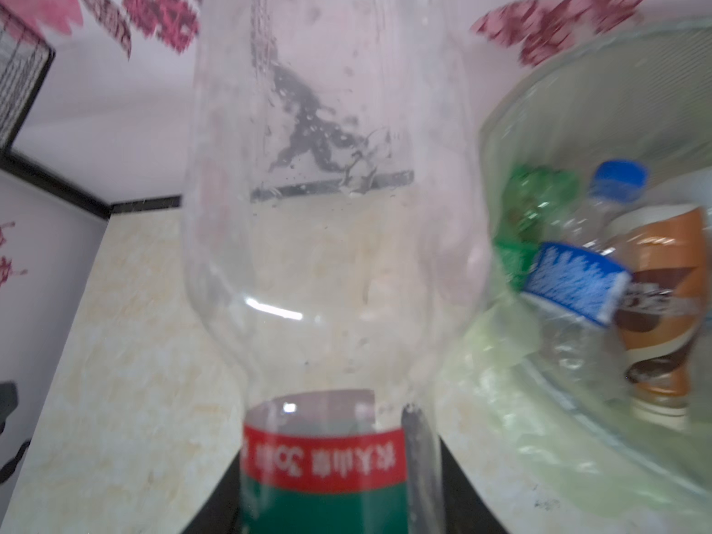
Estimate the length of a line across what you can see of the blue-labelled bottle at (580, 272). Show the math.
Physical size: about 14.0 cm
Opposite edges: (545, 349), (631, 161)
Size in the image = sqrt((631 - 545)^2 + (349 - 161)^2) = 207 px
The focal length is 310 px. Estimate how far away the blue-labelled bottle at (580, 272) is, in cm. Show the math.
Distance = focal length * physical size / size in the image = 310 * 14.0 / 207 = 21.0 cm
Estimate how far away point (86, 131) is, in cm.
54.5
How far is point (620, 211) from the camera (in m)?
0.23
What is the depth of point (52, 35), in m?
0.39
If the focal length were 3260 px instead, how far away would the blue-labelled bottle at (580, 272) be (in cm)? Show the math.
Distance = focal length * physical size / size in the image = 3260 * 14.0 / 207 = 220.5 cm
